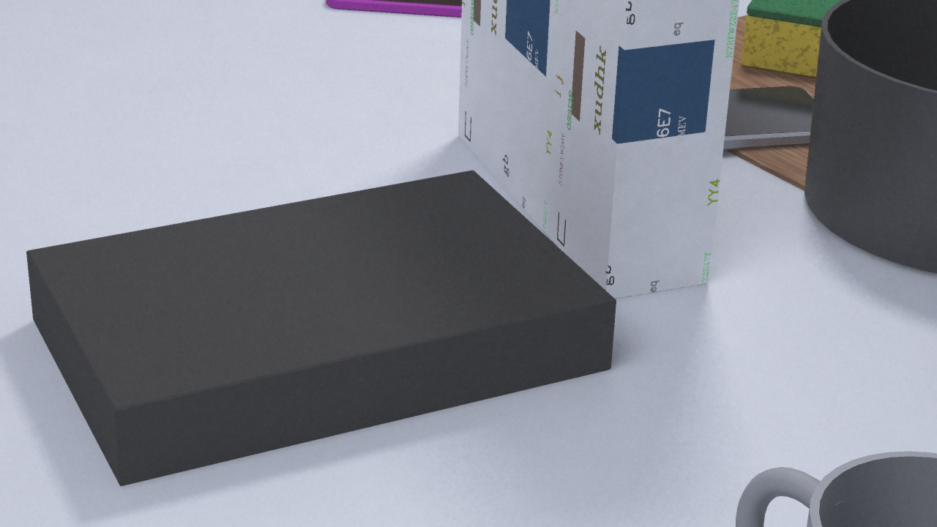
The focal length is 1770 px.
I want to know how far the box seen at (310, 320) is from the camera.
Around 756 millimetres

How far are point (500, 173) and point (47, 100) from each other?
Around 282 millimetres

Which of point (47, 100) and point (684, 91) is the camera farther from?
Point (47, 100)

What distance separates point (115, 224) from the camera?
Around 910 millimetres

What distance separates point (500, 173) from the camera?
Around 964 millimetres

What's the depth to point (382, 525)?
Around 692 millimetres

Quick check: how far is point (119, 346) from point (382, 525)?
Around 136 millimetres

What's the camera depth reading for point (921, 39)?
Around 991 millimetres

